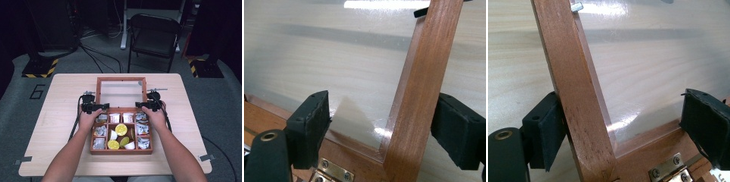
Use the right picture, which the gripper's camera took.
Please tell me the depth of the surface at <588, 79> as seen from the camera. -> 0.081 metres
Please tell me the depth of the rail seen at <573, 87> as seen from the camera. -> 0.077 metres
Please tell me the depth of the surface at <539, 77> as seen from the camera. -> 0.139 metres
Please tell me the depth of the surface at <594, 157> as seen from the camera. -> 0.068 metres
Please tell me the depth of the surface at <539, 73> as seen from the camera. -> 0.141 metres
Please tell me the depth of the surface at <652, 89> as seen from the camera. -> 0.177 metres
